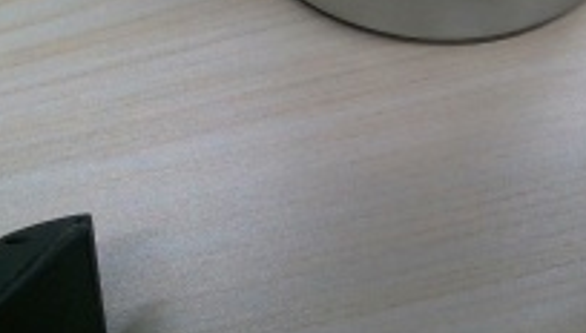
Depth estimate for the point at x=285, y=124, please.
I'd estimate 119 mm.
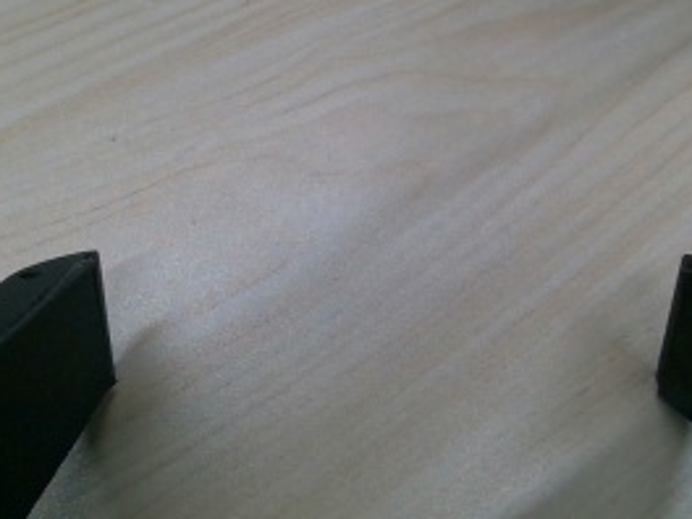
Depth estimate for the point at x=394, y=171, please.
I'd estimate 117 mm.
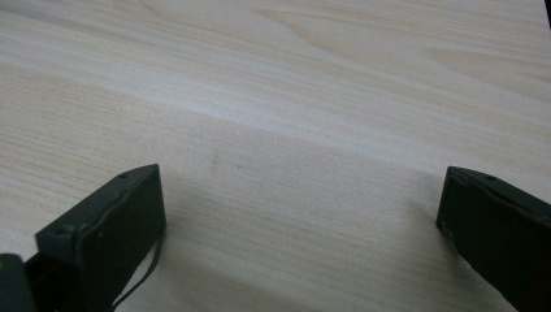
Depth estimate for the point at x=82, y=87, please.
I'd estimate 124 mm.
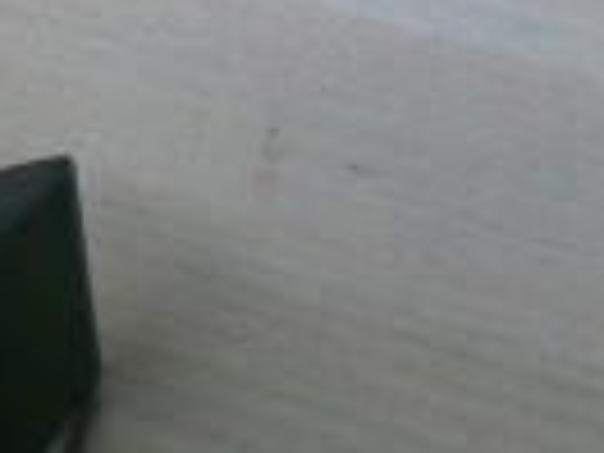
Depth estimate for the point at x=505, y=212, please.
I'd estimate 101 mm.
